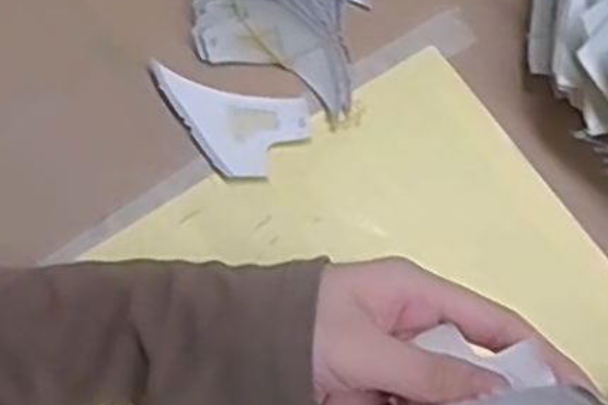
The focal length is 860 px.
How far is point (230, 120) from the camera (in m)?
0.42
